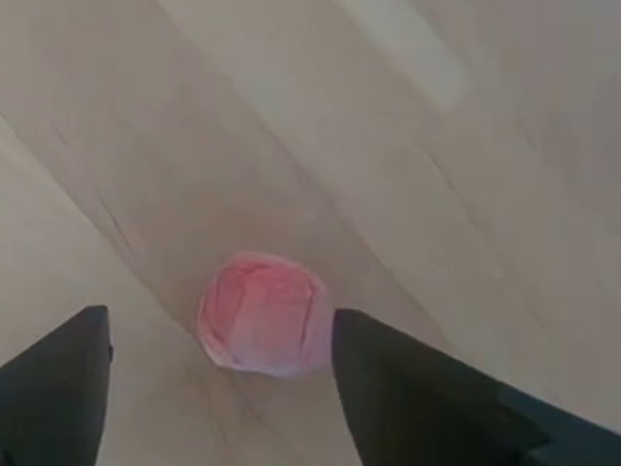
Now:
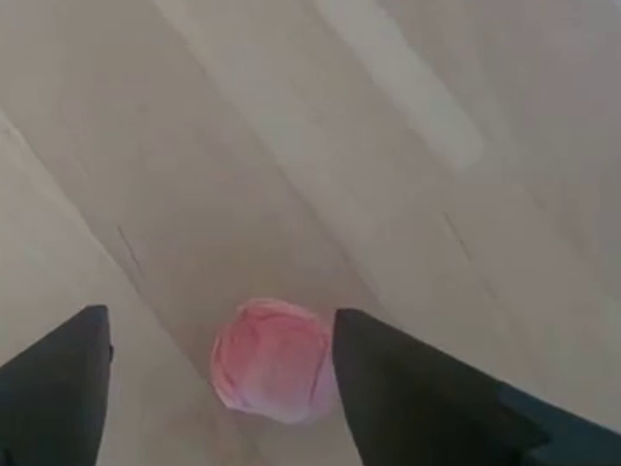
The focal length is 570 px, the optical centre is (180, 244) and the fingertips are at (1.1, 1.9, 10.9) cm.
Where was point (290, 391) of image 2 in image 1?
[279, 343]
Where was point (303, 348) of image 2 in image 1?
[290, 299]
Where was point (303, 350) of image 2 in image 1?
[290, 301]
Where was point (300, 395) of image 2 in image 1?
[289, 347]
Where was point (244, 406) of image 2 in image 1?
[234, 362]
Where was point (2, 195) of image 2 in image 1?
out of view
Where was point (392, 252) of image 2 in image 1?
[379, 198]
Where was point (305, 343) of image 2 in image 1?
[292, 294]
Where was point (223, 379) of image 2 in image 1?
[211, 337]
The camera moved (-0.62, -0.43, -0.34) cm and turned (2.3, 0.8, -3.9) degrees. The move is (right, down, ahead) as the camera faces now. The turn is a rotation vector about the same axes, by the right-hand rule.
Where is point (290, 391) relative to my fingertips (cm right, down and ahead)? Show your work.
In image 1: (279, 343)
Lens distortion: small
Corrected for the turn = (279, 343) rotated by (-2.3, -0.8, 3.9) degrees = (264, 373)
Shift in x = 264 - 290 = -26 px
Pixels from centre = 264 - 180 = 84 px
Depth = (focal length · move right - pixels from centre · move ahead) / shift = (570 · (-0.62) - 84 · (-0.34)) / (-26) = (-353.4 - (-28.56)) / (-26) = -324.84 / (-26) = 12.5 cm
Right of the camera = (x - centre x) · depth / focal length = (290 - 180) · 12.5 / 570 = 2.4 cm
Down from the camera = (y - centre y) · depth / focal length = (391 - 244) · 12.5 / 570 = 3.2 cm
Offset = (right, down, depth) - fingertips = (2.4, 3.2, 12.5) - (1.1, 1.9, 10.9) = (1.3, 1.3, 1.6) cm
Between the fingers? no
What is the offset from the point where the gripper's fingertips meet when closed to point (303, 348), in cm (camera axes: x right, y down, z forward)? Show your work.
In image 1: (290, 299)
Lens distortion: small
Corrected for the turn = (290, 299) rotated by (-2.3, -0.8, 3.9) degrees = (278, 329)
Shift in x = 278 - 303 = -25 px
Pixels from centre = 278 - 180 = 98 px
Depth = (focal length · move right - pixels from centre · move ahead) / shift = (570 · (-0.62) - 98 · (-0.34)) / (-25) = (-353.4 - (-33.32)) / (-25) = -320.08 / (-25) = 12.8 cm
Right of the camera = (x - centre x) · depth / focal length = (303 - 180) · 12.8 / 570 = 2.8 cm
Down from the camera = (y - centre y) · depth / focal length = (348 - 244) · 12.8 / 570 = 2.3 cm
Offset = (right, down, depth) - fingertips = (2.8, 2.3, 12.8) - (1.1, 1.9, 10.9) = (1.7, 0.4, 1.9) cm
Between the fingers? no
